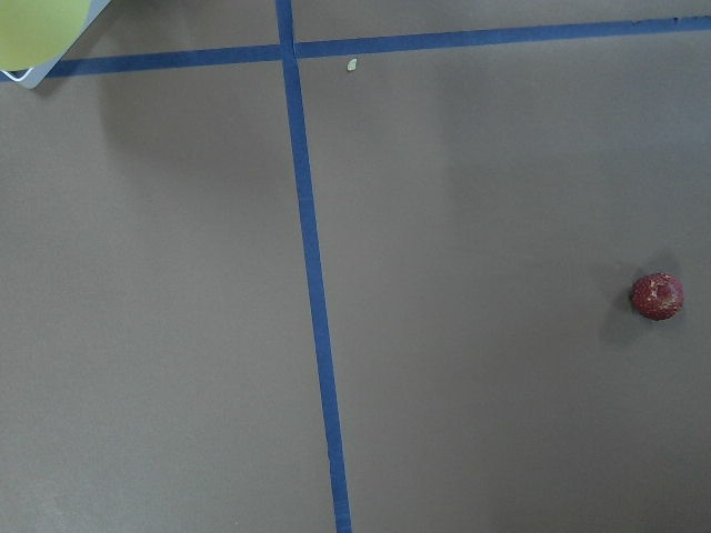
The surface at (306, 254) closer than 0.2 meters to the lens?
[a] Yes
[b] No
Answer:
b
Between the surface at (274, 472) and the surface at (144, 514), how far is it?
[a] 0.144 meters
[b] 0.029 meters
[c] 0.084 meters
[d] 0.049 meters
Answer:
c
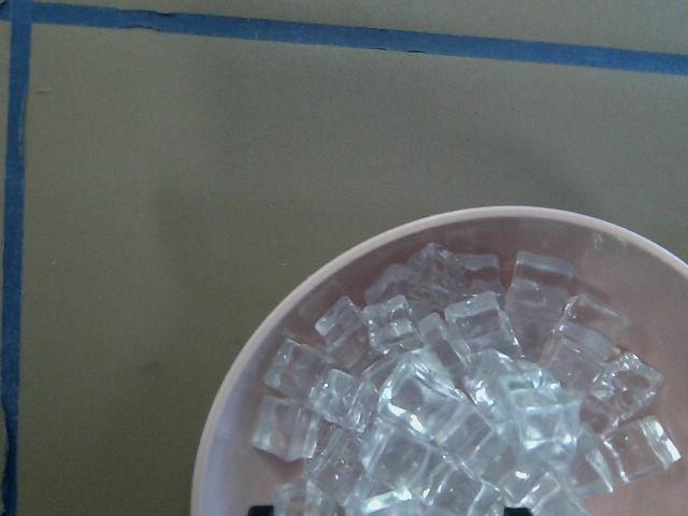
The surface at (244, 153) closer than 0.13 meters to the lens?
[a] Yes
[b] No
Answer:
b
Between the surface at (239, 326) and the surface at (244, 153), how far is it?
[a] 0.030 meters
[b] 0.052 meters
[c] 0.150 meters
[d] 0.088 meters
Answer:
d
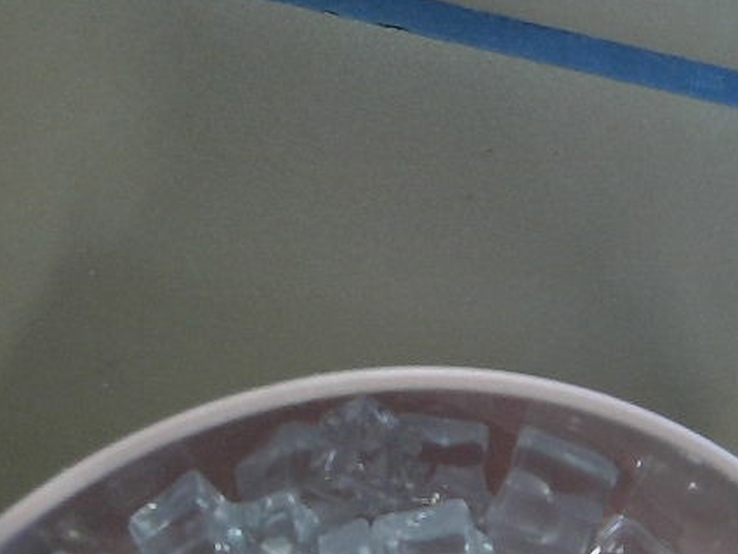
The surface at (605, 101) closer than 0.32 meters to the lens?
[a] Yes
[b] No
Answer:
a
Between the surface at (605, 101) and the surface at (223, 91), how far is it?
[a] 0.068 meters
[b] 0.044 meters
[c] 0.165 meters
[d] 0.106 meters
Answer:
d
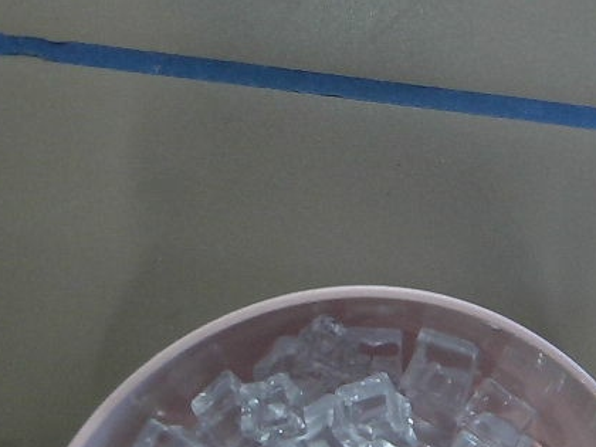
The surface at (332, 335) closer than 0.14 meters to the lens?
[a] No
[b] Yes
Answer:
a
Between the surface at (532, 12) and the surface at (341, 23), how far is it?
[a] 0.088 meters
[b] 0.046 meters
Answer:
a
